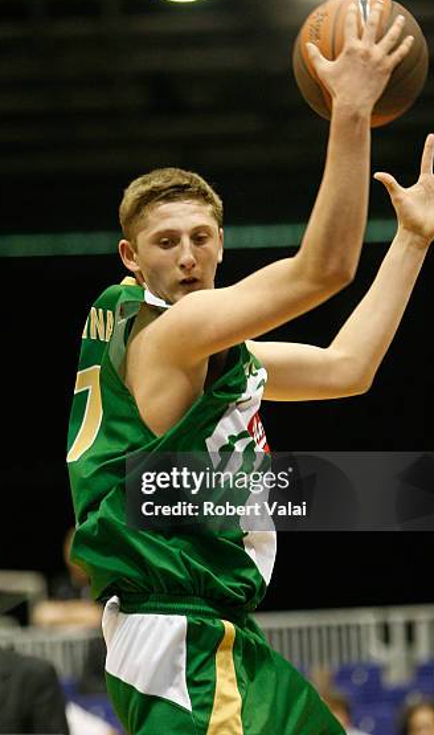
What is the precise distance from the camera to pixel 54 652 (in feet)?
59.1

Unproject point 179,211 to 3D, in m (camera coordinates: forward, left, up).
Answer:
(6.46, 0.09, 0.36)

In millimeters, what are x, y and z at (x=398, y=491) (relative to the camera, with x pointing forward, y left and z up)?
(14416, -930, -636)

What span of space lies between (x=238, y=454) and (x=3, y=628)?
581 inches

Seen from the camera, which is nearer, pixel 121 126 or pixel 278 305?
pixel 278 305

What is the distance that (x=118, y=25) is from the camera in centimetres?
2099

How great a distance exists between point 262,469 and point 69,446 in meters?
0.47

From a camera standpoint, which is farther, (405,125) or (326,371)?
(405,125)

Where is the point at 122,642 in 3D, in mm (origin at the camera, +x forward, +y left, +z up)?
(6139, 206, -599)

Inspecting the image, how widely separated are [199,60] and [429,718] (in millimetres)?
9256

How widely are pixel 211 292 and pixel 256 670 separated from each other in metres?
0.90

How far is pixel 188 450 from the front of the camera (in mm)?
6126

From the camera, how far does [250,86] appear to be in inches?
910

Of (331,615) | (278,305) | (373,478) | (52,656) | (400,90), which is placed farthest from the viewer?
(331,615)

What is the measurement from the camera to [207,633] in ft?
19.8

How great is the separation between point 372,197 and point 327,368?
609 inches

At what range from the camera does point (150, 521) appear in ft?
20.1

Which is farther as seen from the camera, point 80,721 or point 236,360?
point 80,721

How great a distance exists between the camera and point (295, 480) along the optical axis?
25.9ft

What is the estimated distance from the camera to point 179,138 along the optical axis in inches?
957

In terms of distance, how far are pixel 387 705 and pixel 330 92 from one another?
12.1 meters

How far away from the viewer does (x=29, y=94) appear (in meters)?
23.1

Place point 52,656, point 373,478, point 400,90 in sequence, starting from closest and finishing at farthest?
point 400,90, point 373,478, point 52,656
